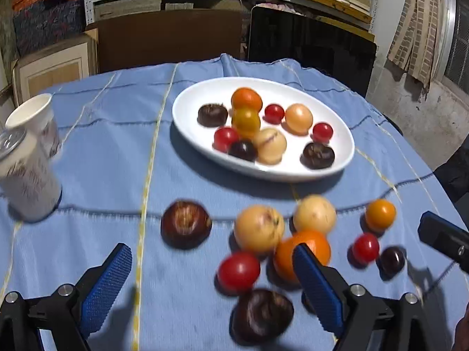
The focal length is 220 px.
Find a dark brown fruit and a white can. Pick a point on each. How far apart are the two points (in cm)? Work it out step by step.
Dark brown fruit: at (186, 223), depth ~ 16.9 cm
White can: at (29, 161), depth ~ 14.0 cm
Offset in the image plane ~ 15.3 cm
Depth offset = 16.9 - 14.0 = 2.9 cm
Total distance = sqrt(offset in the image plane**2 + depth offset**2) = sqrt(15.3**2 + 2.9**2) = 15.6 cm
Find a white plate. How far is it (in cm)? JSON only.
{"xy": [217, 89], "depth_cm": 33.5}
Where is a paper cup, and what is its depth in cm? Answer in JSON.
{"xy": [35, 115], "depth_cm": 17.7}
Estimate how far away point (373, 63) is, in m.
1.042
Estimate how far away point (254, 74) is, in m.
0.459
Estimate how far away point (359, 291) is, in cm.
6.4
